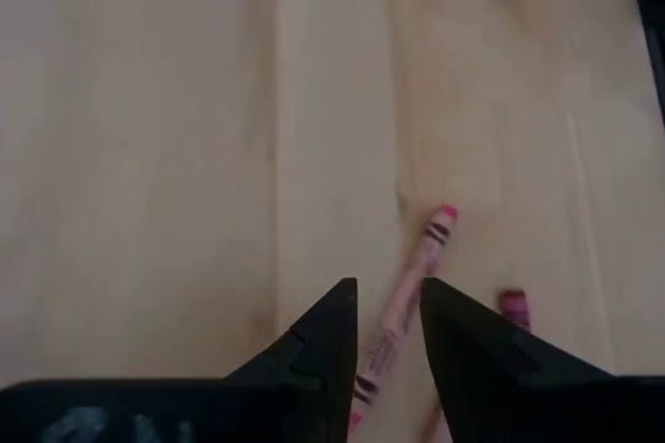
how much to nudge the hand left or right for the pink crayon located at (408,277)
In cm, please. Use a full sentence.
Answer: The side offset from the fingertips to the pink crayon located at (408,277) works out to 0.9 centimeters to the right.
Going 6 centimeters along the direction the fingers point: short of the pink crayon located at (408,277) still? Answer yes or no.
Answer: No
